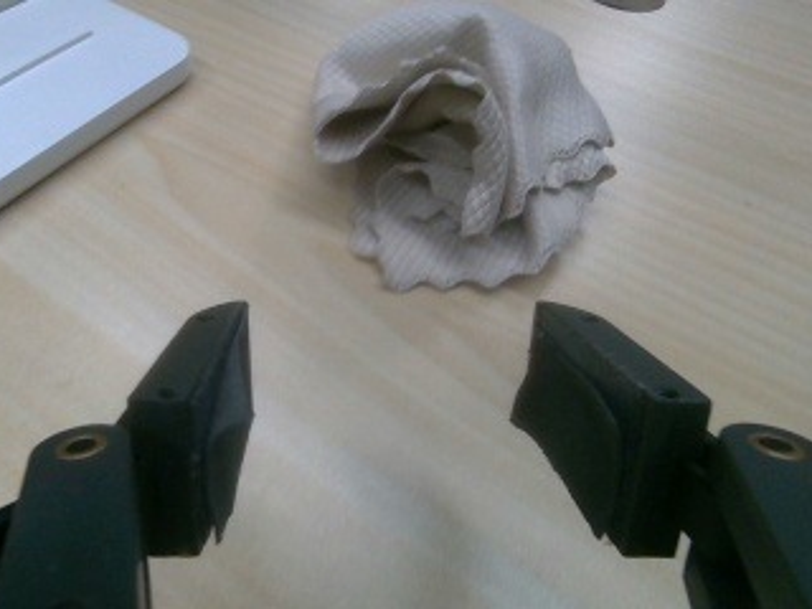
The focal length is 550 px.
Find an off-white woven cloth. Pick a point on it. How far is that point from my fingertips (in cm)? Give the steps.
Where the fingertips would meet: at (382, 337), depth ≈ 11.2 cm
Off-white woven cloth: at (458, 107), depth ≈ 17.6 cm
Ahead = object depth − fingertip depth = 17.6 − 11.2 = 6.4 cm
Right of the fingertips ≈ 2.9 cm
Down from the fingertips ≈ -6.9 cm
Distance = √(ahead² + right² + down²) = √(6.4² + 2.9² + (-6.9)²) = 9.8 cm
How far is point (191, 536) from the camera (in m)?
0.069
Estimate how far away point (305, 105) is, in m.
0.227
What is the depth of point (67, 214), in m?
0.184
